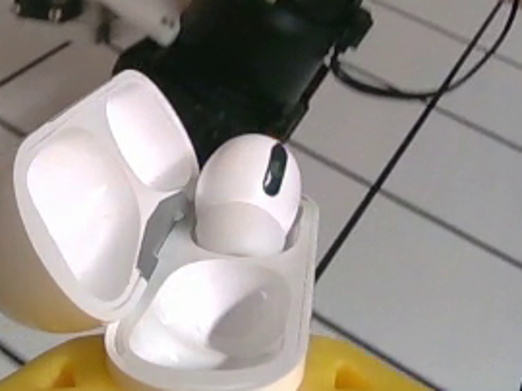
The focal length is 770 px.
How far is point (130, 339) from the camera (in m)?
0.08
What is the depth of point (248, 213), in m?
0.10
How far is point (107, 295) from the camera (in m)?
0.08
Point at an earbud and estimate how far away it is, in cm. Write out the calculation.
Location: (246, 206)
Endpoints: (195, 190), (298, 199)
Size in the image = sqrt((298 - 195)**2 + (199 - 190)**2) = 103 px
Actual size ~ 1.4 cm
Distance = focal length * actual size / size in the image = 770 * 1.4 / 103 = 10.5 cm
